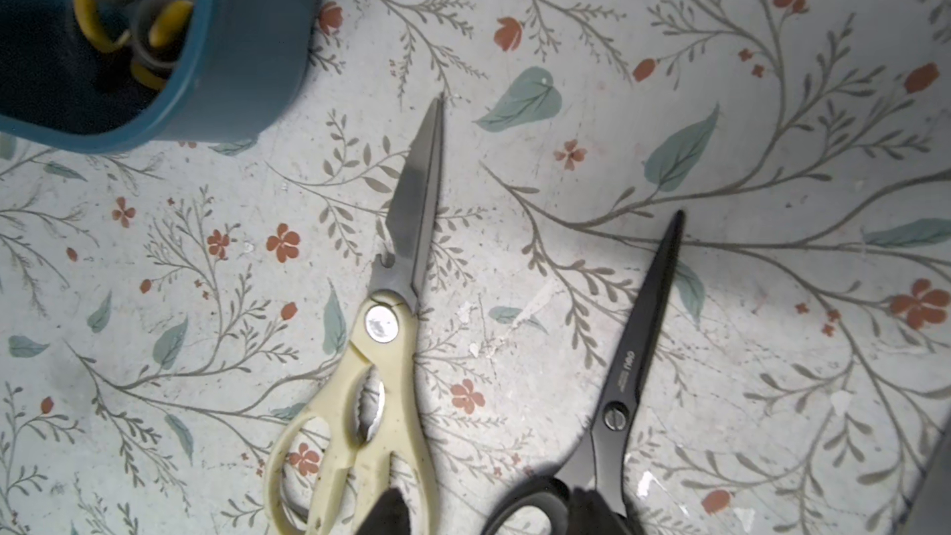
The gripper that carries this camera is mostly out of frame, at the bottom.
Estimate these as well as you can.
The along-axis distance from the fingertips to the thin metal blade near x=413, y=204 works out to 11.1 centimetres.
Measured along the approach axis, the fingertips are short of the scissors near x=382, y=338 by 8.9 centimetres.
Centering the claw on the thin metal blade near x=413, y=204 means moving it 3.4 centimetres left and 2.3 centimetres up.
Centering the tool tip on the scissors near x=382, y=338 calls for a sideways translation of 4.7 centimetres left.
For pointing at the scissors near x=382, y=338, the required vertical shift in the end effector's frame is down.
